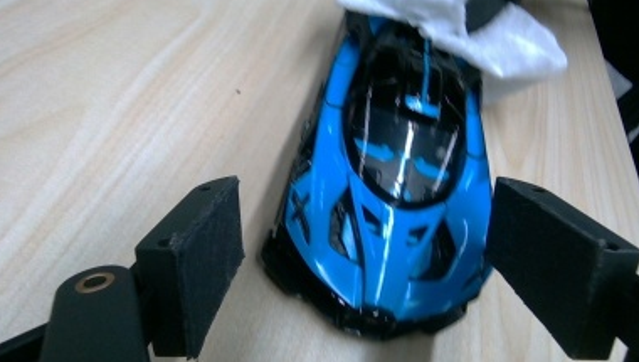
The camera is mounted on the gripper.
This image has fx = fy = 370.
How far off is the surface at (454, 61) from the crumpled white wipe located at (446, 5) in inches? Use a full sentence.

Measured point to point, the crumpled white wipe located at (446, 5) and the surface at (454, 61) are 0.8 inches apart.

dist the surface at (197, 34) to the surface at (416, 234) in inches? Use a full sentence.

The segment joining the surface at (197, 34) and the surface at (416, 234) has a length of 5.1 inches.

how much farther is the surface at (513, 88) compared to the crumpled white wipe located at (446, 5)
Measure in inches. Use a full sentence.

The difference in camera distance, the surface at (513, 88) minus the crumpled white wipe located at (446, 5), is 0.9 inches.

how far away is the surface at (197, 34) from the camera in this shot
Measure in inches. Tell me briefly.

The scene depth at the surface at (197, 34) is 6.4 inches.

If I drew a straight line from the surface at (513, 88) to the surface at (579, 172), how long would it be in inches? Use a full sentence.

The surface at (579, 172) lies at a distance from the surface at (513, 88) of about 2.2 inches.

How far is the surface at (414, 239) from me, looking through this camera in inches? Use a full sentence.

The range from the camera to the surface at (414, 239) is 4.1 inches.

What's the z-distance of the surface at (416, 234) from the camera in inches? Use a full sentence.

From where the picture was taken, the surface at (416, 234) is about 4.1 inches away.

Which is at less depth: the surface at (454, 61) or the surface at (579, 172)? Use a full sentence.

Of the surface at (454, 61) and the surface at (579, 172), the one in front from the camera's view is the surface at (454, 61).

